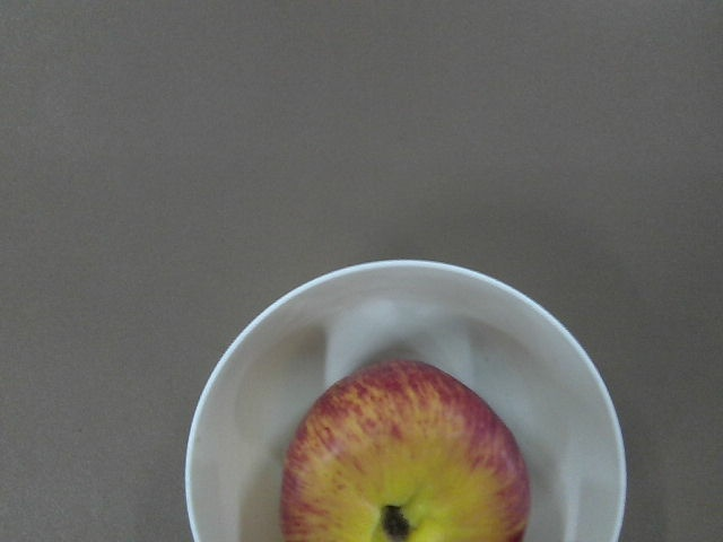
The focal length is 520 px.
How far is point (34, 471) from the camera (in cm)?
19.6
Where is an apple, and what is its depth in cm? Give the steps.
Location: (400, 456)
Edges: (287, 451), (520, 451)
Span in the image = 520 − 287 = 233 px
Actual span ≈ 6.4 cm
Distance from the camera = focal length × actual span / span in the image = 520 × 6.4 / 233 = 14.3 cm
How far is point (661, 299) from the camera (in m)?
0.194
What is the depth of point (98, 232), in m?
0.199
